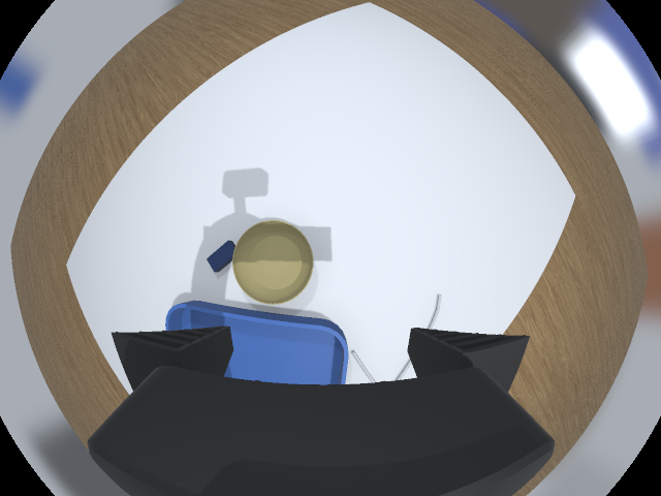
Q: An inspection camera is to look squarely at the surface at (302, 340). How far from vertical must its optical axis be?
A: 0°
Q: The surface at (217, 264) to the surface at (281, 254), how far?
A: 4 inches
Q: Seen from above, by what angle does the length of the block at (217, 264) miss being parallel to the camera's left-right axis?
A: 37°
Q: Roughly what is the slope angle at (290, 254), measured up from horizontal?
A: 0°
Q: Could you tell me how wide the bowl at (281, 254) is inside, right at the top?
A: 4 inches
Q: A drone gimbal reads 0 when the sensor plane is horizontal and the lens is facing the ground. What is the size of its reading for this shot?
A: 4°
